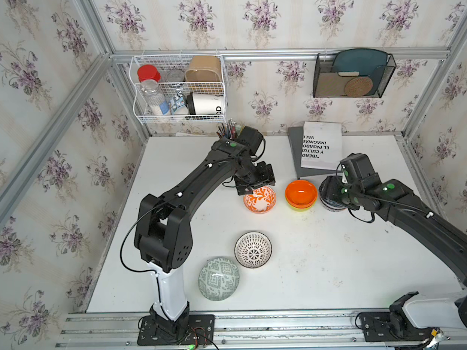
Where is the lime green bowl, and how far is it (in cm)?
(297, 210), 97.7 cm
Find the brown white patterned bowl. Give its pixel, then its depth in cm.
(253, 249), 87.7 cm
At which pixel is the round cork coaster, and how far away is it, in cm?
(355, 87), 99.0 cm
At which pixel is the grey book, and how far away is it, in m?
(296, 134), 1.252 m
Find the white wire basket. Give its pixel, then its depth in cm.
(169, 88), 95.5 cm
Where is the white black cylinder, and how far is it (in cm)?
(197, 103), 93.8 cm
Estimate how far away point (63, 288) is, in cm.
77.9
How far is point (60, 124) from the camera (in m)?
0.711
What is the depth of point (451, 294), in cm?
52.8
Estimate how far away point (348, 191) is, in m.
0.689
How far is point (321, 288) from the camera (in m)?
0.824
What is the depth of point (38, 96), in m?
0.690
